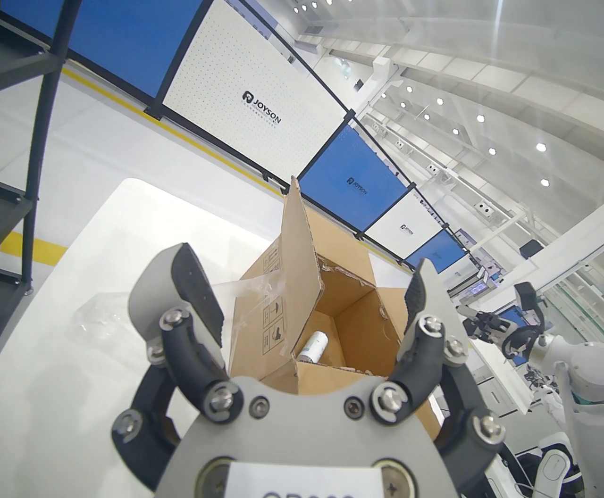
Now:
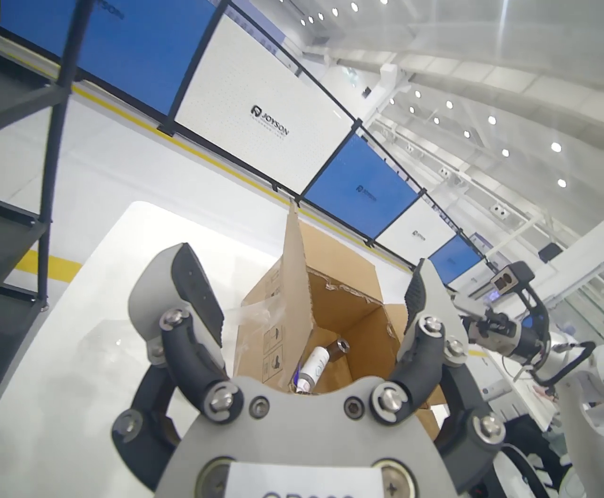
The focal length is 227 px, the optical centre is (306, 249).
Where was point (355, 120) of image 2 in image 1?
[347, 111]
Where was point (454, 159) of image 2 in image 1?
[442, 156]
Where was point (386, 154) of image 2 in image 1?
[377, 148]
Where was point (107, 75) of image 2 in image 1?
[92, 54]
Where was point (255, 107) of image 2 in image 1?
[246, 93]
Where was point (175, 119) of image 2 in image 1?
[163, 102]
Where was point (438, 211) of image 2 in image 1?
[426, 205]
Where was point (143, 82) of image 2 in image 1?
[130, 62]
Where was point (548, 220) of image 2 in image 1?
[530, 218]
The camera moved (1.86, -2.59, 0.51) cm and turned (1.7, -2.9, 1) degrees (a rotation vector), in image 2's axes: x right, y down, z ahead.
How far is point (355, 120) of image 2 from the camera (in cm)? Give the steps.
Same point in image 1: (347, 111)
Lens distortion: small
Without the rotation = (347, 111) rotated by (-1.7, 2.9, -1) degrees = (356, 118)
Disparity in y = 118 − 120 = -2 px, too small to triangulate
Depth ≈ 230.3 cm
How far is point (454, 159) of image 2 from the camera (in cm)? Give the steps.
Same point in image 1: (442, 156)
Lens distortion: small
Without the rotation = (442, 156) rotated by (-1.7, 2.9, -1) degrees = (455, 158)
Disparity in x = 455 − 454 = 1 px, too small to triangulate
Depth ≈ 695.1 cm
